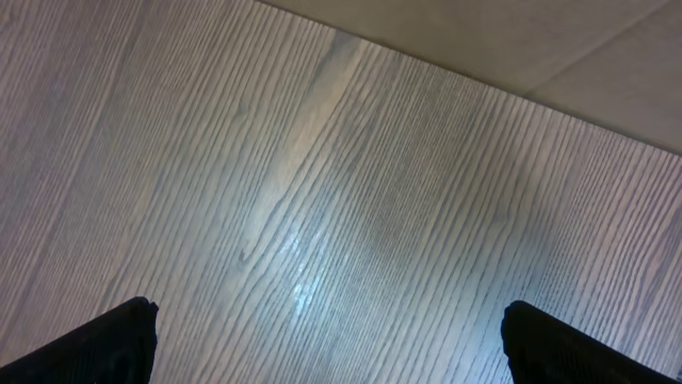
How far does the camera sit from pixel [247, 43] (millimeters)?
367mm
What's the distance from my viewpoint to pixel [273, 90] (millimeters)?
362mm
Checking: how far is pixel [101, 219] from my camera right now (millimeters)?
366mm
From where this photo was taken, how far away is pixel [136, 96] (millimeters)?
371mm
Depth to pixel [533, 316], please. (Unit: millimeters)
83mm
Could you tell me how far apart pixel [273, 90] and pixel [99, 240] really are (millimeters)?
245mm
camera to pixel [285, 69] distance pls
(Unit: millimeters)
362mm
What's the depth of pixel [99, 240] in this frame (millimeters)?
365mm
